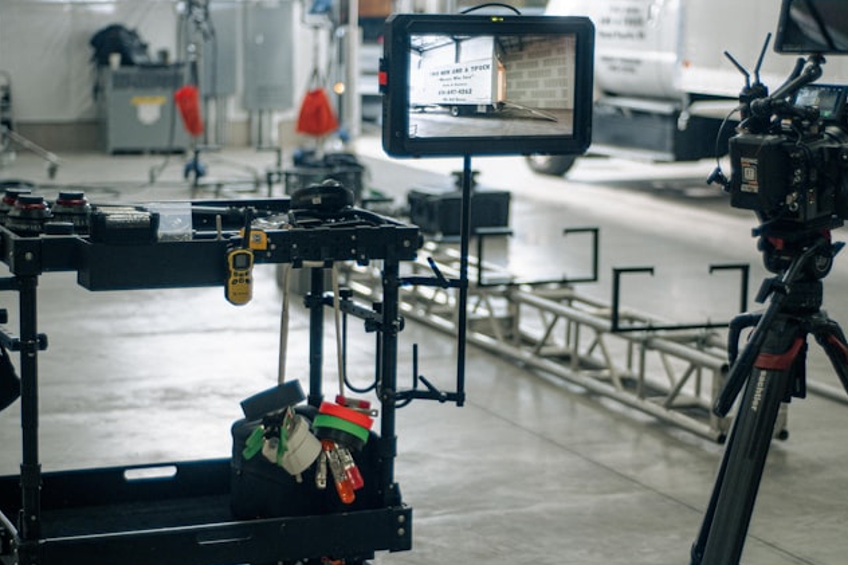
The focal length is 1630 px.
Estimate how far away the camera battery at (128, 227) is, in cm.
415.2
